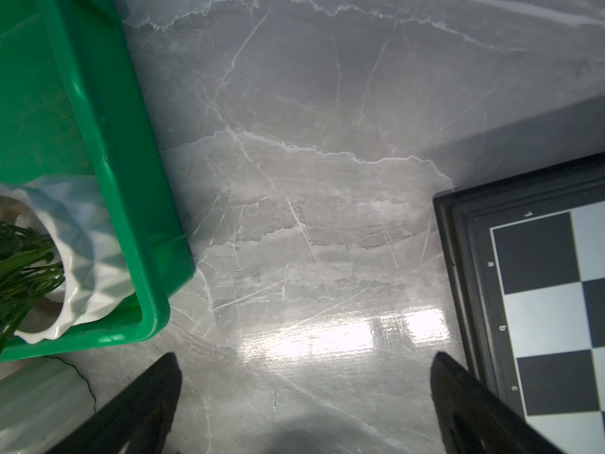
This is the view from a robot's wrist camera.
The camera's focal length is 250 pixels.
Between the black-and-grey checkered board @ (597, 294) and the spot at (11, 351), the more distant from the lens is the spot at (11, 351).
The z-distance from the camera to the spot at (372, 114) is 6.6 inches.
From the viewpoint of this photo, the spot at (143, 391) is 3.0 inches away.
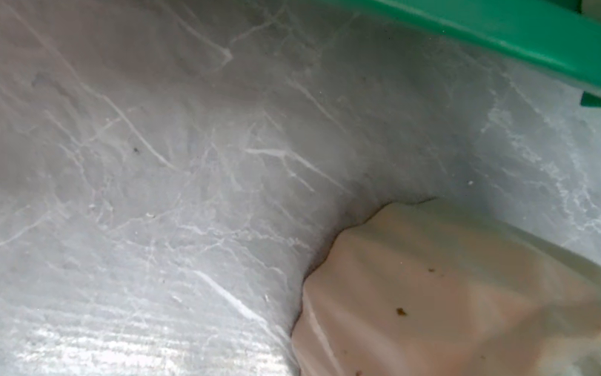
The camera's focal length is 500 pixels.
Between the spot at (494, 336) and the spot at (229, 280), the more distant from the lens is the spot at (229, 280).
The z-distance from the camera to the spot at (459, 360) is 4.6 inches.
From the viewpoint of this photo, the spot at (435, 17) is 4.1 inches away.
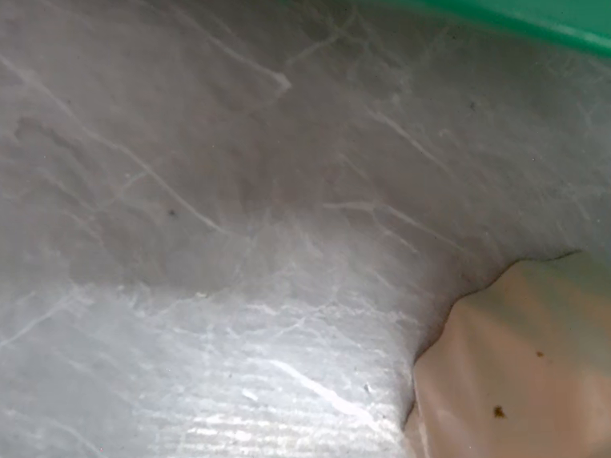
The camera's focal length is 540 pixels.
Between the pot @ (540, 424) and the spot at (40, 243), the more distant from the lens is the spot at (40, 243).
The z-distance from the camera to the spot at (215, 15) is 5.2 inches.
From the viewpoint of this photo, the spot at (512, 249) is 5.6 inches away.
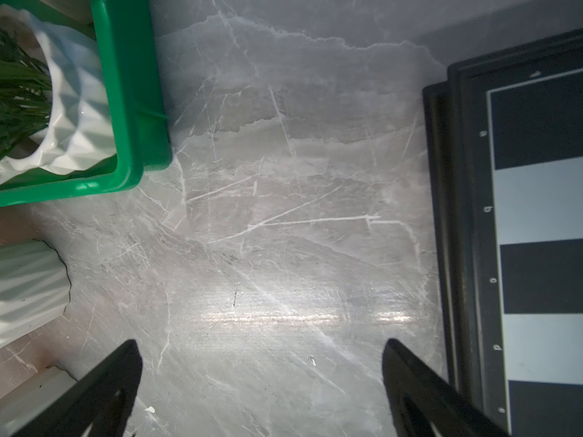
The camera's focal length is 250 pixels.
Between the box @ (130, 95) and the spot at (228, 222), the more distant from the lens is the spot at (228, 222).
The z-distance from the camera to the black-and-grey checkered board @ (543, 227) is 5.4 inches.
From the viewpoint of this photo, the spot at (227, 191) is 7.9 inches away.
